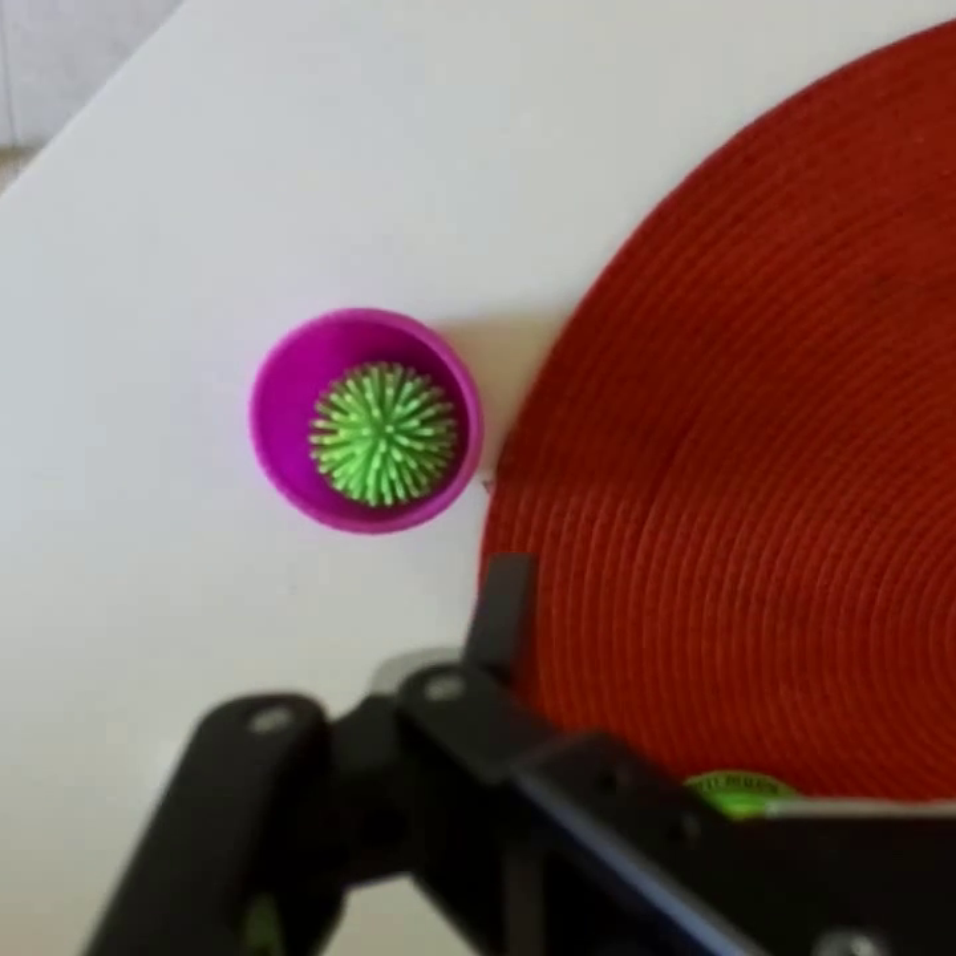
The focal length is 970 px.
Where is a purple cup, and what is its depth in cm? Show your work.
Pixel: (359, 336)
Opposite edges: (250, 420), (481, 420)
Apparent size = 481 - 250 = 231 px
Actual size ≈ 5.9 cm
Distance = focal length * actual size / apparent size = 970 * 5.9 / 231 = 24.8 cm
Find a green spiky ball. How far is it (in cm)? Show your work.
Pixel: (383, 433)
Opposite edges: (314, 420), (453, 450)
Apparent size = sqrt((453 - 314)^2 + (450 - 420)^2) = 142 px
Actual size ≈ 3.8 cm
Distance = focal length * actual size / apparent size = 970 * 3.8 / 142 = 26.0 cm
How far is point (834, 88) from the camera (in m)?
0.26
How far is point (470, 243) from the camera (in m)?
0.27
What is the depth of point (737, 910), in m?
0.07
